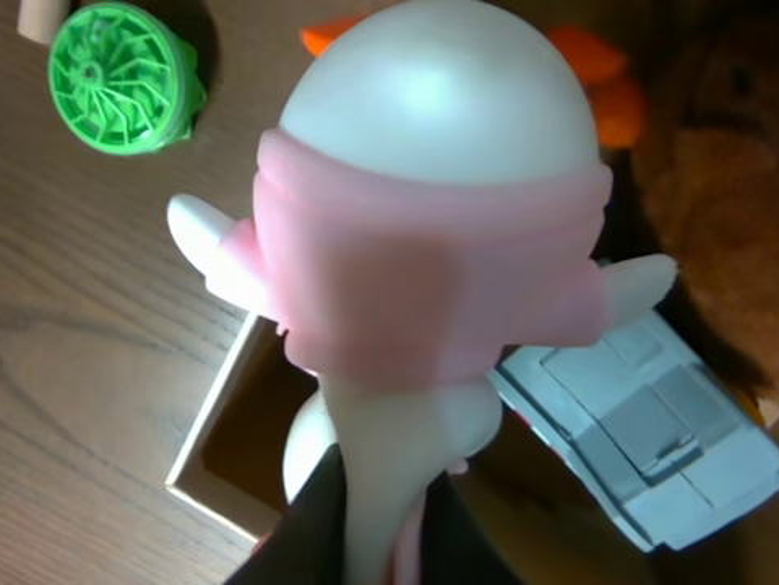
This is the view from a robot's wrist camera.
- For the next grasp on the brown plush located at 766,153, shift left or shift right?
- right
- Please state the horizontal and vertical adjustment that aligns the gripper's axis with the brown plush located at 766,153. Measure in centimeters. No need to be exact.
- 9 centimeters to the right, 5 centimeters up
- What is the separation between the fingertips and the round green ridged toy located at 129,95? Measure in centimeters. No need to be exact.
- 16 centimeters
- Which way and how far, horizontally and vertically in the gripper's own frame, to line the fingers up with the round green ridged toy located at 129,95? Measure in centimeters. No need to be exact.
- 9 centimeters to the left, 6 centimeters up
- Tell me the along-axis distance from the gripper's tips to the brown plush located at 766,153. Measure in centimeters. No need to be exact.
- 6 centimeters
